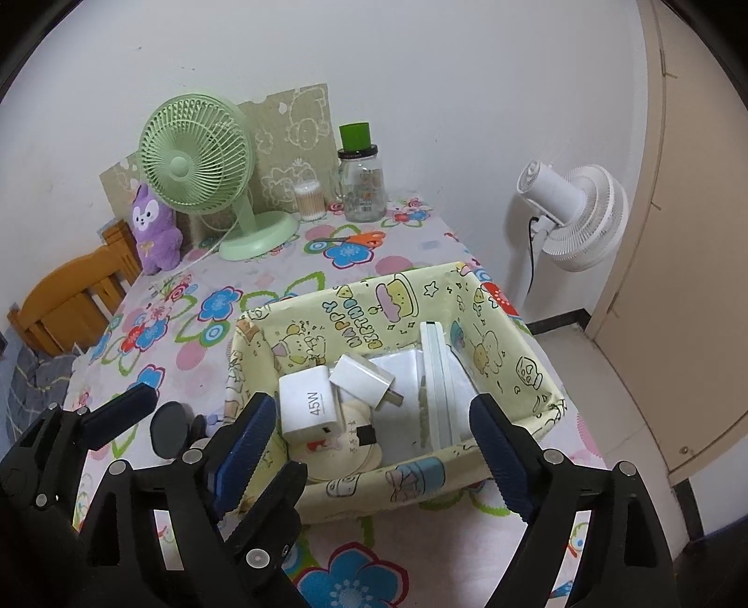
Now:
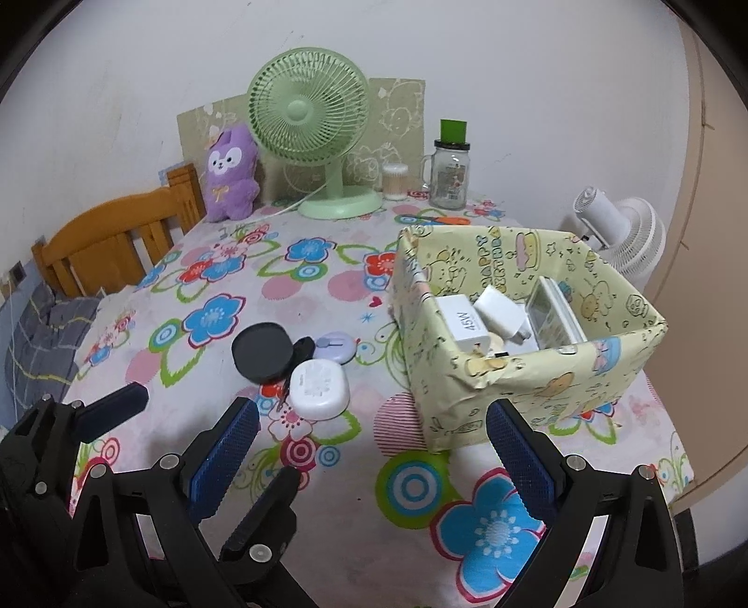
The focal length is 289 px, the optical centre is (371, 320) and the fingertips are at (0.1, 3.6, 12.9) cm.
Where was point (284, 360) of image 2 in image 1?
[180, 442]
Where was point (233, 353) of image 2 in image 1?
[151, 433]
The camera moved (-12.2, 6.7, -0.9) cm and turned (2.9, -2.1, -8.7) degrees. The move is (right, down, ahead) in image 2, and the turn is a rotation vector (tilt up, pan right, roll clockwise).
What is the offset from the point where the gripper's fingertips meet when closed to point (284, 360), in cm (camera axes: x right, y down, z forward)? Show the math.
Match in image 1: (180, 442)
Lens distortion: too large to triangulate
Depth by eye: about 22.9 cm
Right of the camera: about -7.2 cm
Down from the camera: about 3.3 cm
From the fingertips = (right, down, depth) - fingertips = (-7.2, 3.3, 22.9) - (0.1, 3.6, 12.9) = (-7.3, -0.3, 10.0) cm
Between the fingers? no
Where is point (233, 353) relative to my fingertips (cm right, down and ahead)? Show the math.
Match in image 1: (151, 433)
Lens distortion: too large to triangulate
Depth by eye: about 23.9 cm
Right of the camera: about -12.5 cm
Down from the camera: about 3.0 cm
From the fingertips = (right, down, depth) - fingertips = (-12.5, 3.0, 23.9) - (0.1, 3.6, 12.9) = (-12.6, -0.6, 11.0) cm
Between the fingers? no
